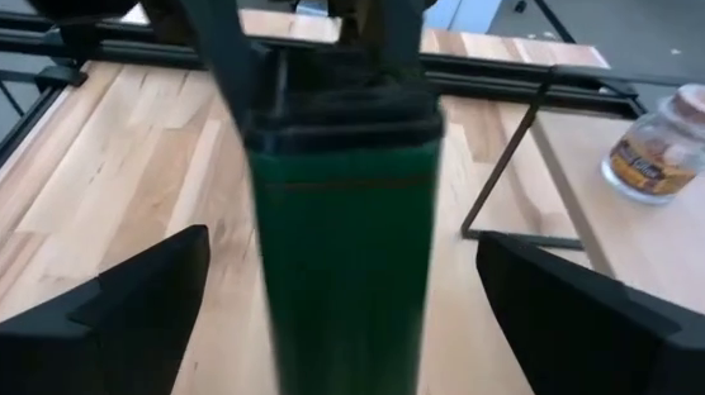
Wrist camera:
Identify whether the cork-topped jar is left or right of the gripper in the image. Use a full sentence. Aligning the TCP with the cork-topped jar requires a shift to the right.
